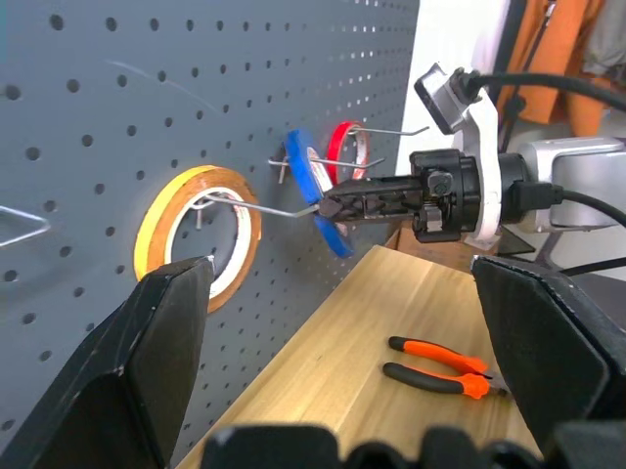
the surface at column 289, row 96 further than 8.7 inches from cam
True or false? True
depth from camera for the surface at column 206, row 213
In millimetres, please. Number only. 252
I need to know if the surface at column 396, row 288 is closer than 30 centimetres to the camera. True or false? False
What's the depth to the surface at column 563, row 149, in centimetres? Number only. 24.6
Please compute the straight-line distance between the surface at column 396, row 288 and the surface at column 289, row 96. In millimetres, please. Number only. 295
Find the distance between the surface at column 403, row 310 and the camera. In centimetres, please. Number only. 46.6
